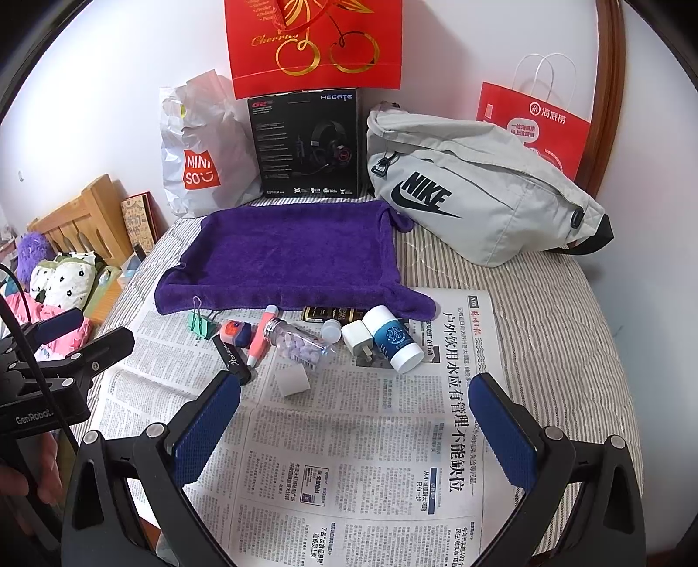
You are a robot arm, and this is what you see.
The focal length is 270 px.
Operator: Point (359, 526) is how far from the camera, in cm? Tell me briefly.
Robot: Approximately 17.8 cm.
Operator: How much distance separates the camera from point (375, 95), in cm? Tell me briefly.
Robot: 43.2 cm or so.
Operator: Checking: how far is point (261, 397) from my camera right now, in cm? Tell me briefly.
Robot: Roughly 26.4 cm from the viewpoint.
